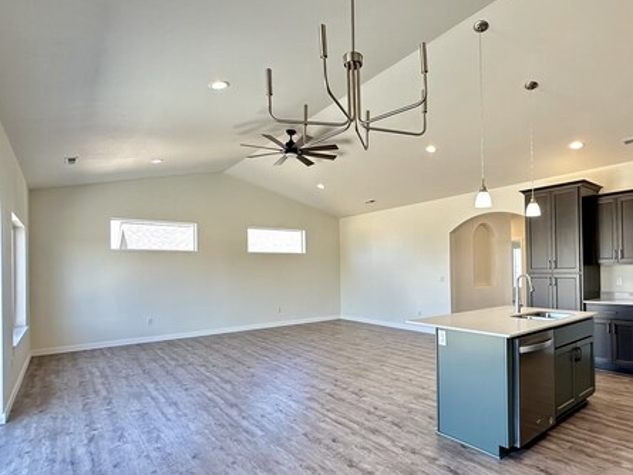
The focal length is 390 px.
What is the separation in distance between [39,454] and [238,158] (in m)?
5.06

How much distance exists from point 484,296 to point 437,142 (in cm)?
442

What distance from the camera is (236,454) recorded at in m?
2.93

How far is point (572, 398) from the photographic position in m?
3.07

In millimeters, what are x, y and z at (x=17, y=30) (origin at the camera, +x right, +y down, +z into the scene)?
(-1613, -1120, 2492)

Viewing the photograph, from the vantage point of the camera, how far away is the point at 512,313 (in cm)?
341

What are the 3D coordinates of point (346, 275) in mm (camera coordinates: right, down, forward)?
(825, 1010, 10150)

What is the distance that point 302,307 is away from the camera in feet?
31.7

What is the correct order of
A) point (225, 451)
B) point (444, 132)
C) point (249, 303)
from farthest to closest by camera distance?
point (249, 303)
point (444, 132)
point (225, 451)

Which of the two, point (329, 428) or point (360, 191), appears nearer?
point (329, 428)

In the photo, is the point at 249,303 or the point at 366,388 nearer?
the point at 366,388

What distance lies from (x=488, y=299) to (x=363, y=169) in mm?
4194

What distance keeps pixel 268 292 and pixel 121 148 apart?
4.71m

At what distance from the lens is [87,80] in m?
3.25

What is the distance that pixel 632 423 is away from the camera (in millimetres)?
2924

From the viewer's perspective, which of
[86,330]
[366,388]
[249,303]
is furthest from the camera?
[249,303]

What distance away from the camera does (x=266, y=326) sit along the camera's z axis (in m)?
9.06

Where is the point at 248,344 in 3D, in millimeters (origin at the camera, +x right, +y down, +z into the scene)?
(-1185, 1961, 7184)

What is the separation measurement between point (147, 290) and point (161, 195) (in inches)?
72.5

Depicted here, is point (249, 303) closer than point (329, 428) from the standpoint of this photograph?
No

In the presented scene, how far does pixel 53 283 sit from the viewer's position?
7074mm

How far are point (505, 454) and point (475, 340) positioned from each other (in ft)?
2.71

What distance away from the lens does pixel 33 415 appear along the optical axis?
4009 mm
